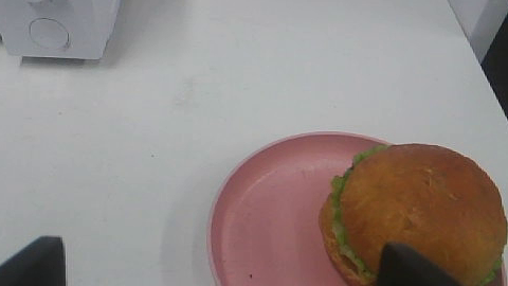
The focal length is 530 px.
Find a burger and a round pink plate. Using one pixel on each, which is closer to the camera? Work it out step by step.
Burger: pixel (417, 212), depth ~ 31.4 cm
Round pink plate: pixel (279, 255), depth ~ 38.8 cm
Depths: 31.4 < 38.8
Closer to the camera: burger
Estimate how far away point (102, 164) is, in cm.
44.9
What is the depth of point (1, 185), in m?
0.43
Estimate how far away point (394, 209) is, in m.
0.32
